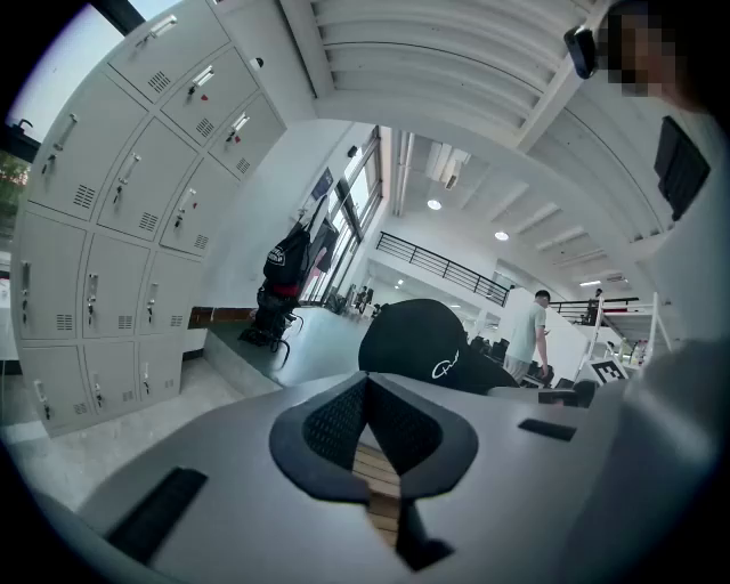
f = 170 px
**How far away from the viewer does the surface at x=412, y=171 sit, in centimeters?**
506.3 cm

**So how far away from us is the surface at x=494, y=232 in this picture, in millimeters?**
6167 mm

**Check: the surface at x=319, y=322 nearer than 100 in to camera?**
no

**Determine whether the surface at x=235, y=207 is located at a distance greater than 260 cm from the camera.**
no

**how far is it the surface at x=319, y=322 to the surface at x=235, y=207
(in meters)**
2.820 m

